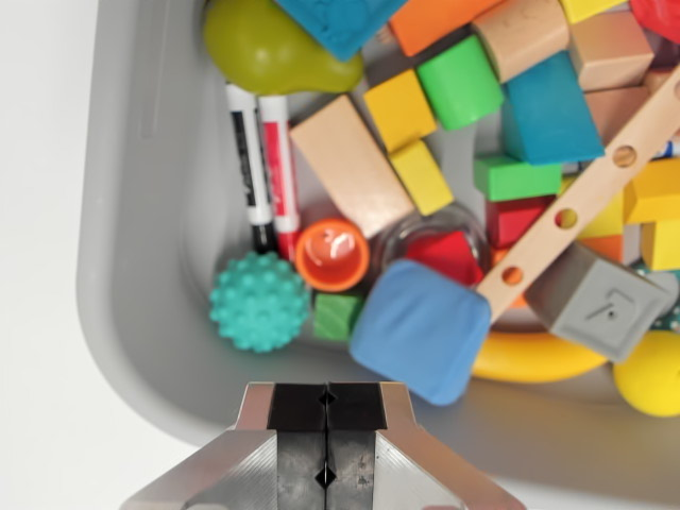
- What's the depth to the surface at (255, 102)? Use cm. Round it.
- about 36 cm
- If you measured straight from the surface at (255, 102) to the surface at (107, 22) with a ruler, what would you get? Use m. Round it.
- about 0.12 m
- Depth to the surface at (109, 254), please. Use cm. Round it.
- about 28 cm
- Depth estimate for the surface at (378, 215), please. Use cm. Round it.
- about 37 cm
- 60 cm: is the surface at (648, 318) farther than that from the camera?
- no
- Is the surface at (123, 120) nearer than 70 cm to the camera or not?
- yes
